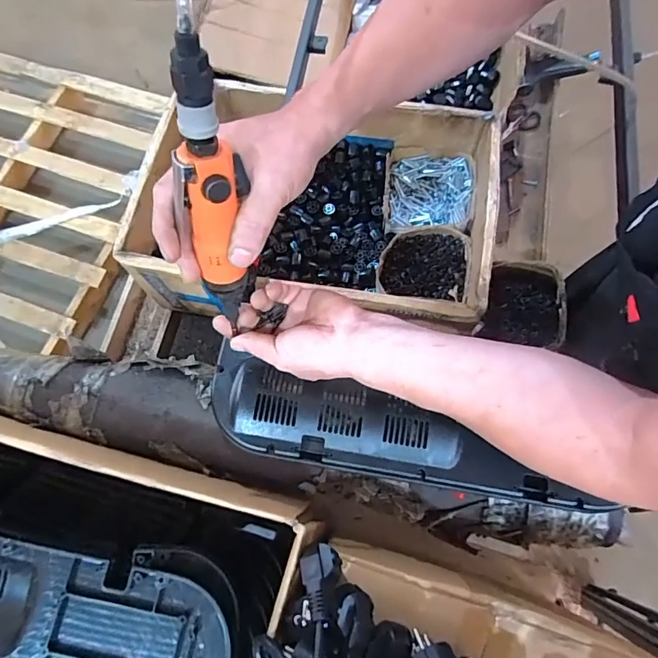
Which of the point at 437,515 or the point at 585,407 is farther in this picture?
the point at 437,515

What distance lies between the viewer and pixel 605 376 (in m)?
0.388

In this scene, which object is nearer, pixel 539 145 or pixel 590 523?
pixel 590 523

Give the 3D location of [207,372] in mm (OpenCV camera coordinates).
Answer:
(-153, 55, 584)

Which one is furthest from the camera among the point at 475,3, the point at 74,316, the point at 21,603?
the point at 74,316

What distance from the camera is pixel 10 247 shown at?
1.520 meters

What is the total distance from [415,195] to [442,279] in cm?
16.4

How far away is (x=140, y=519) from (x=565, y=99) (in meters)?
1.676

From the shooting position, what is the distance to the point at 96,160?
1789 millimetres

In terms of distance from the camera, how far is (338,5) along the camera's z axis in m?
0.894

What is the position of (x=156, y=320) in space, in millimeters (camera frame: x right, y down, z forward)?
(-318, -16, 853)

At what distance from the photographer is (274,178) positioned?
344mm

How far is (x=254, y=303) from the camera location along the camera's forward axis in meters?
0.462

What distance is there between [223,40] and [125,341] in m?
0.572

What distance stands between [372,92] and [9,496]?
60.3 cm

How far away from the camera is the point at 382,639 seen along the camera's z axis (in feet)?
1.266

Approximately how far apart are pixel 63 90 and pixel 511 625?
211.0 cm

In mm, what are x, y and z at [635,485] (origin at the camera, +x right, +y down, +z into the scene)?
(230, 117, 346)

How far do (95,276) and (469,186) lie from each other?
118.6cm

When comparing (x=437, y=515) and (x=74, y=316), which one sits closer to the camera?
(x=437, y=515)

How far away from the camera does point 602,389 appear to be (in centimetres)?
38.0

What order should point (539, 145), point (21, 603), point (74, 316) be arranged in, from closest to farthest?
point (21, 603), point (539, 145), point (74, 316)

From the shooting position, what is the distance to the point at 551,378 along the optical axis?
38.9cm
